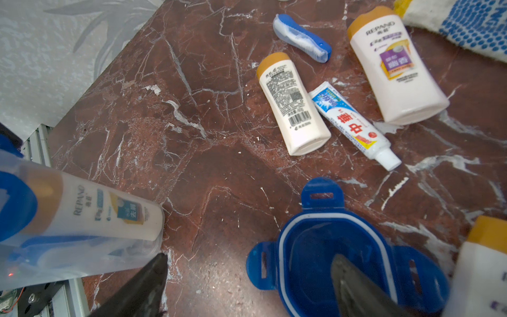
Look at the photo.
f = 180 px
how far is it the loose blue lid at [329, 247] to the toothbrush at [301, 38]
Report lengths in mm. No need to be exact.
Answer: Approx. 215 millimetres.
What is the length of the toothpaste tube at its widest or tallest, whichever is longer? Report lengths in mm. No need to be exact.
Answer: Approx. 104 millimetres.
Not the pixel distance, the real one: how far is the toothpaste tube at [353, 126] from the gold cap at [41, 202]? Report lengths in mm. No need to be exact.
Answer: Approx. 230 millimetres.
